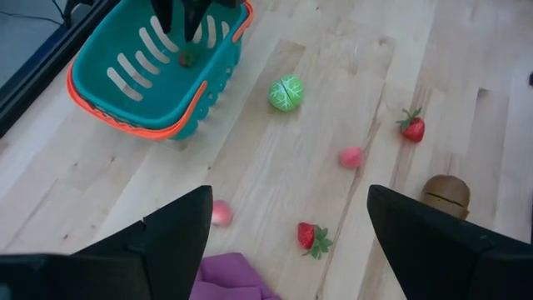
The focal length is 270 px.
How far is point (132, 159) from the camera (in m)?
0.378
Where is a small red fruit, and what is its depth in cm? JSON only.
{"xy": [411, 125], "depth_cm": 37.4}
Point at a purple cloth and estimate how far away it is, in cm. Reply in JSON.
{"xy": [228, 279], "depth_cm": 30.7}
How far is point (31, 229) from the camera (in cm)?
34.2
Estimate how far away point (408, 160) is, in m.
0.379
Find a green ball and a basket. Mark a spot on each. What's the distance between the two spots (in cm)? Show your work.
Green ball: at (286, 92), depth ≈ 37.5 cm
Basket: at (151, 96), depth ≈ 41.5 cm
Gap in the image plane ≈ 20.6 cm
Depth gap = 41.5 - 37.5 = 4.0 cm
Straight-line distance = sqrt(gap in the image plane^2 + depth gap^2) = sqrt(20.6^2 + 4.0^2) = 21.0 cm
